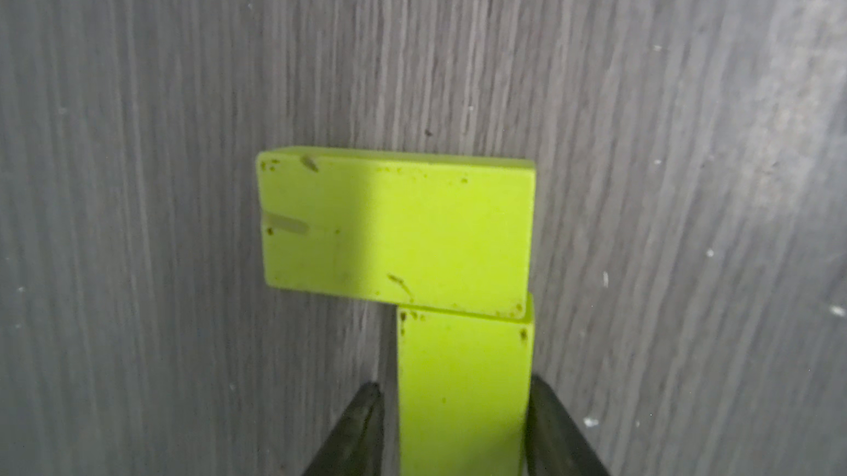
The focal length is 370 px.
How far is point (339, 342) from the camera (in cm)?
10.3
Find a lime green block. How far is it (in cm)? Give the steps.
Pixel: (410, 229)
Edges: (262, 221), (530, 240)
Size in the image = sqrt((530 - 262)**2 + (240 - 221)**2) = 269 px
Physical size ~ 5.8 cm
Depth = focal length * physical size / size in the image = 370 * 5.8 / 269 = 8.0 cm
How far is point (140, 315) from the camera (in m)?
0.116
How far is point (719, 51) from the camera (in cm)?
7.1
